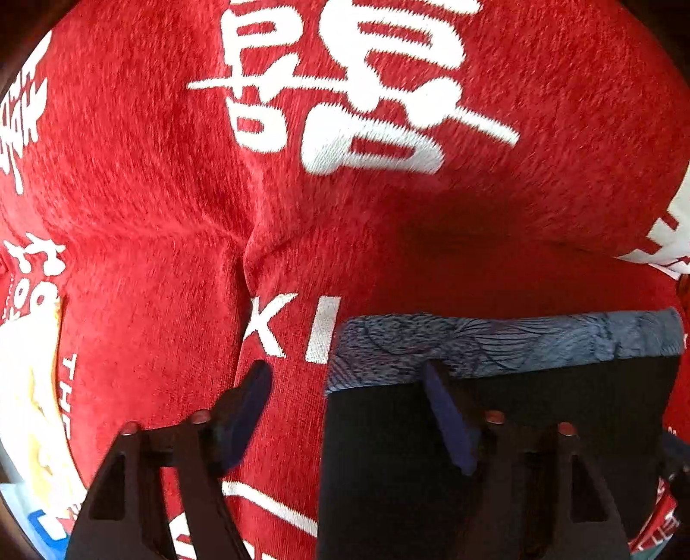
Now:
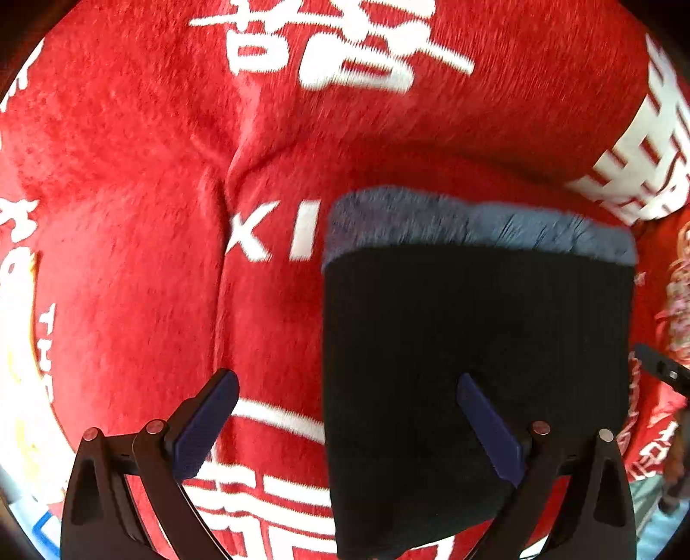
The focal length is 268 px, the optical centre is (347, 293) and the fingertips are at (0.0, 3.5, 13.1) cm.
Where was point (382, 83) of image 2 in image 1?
[405, 165]
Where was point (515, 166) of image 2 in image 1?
[564, 246]
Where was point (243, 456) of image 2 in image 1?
[246, 530]
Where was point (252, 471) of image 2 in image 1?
[253, 546]
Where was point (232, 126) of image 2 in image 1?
[246, 205]
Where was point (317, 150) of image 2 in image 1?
[340, 235]
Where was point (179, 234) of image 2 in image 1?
[196, 315]
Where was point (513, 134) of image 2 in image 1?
[563, 216]
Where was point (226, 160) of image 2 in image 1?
[243, 240]
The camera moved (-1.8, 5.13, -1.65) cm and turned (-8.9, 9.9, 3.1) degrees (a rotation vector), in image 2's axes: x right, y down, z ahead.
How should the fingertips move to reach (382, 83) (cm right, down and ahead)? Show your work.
Match in image 1: (405, 165)
Lens distortion: too large to triangulate
Depth ≈ 13.6 cm
Right of the camera ≈ 2.3 cm
Down from the camera ≈ -13.9 cm
From the fingertips = (right, down, depth) - fingertips = (2.3, -13.9, 13.6) - (0.0, 3.5, 13.1) = (2.3, -17.4, 0.5) cm
Is that point where the fingertips would close? no
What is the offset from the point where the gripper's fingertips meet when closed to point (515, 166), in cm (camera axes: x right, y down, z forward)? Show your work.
Match in image 1: (564, 246)
Lens distortion: too large to triangulate
Depth ≈ 21.9 cm
Right of the camera ≈ 17.8 cm
Down from the camera ≈ -13.5 cm
From the fingertips = (right, down, depth) - fingertips = (17.8, -13.5, 21.9) - (0.0, 3.5, 13.1) = (17.8, -17.0, 8.8) cm
Is that point where the fingertips would close? no
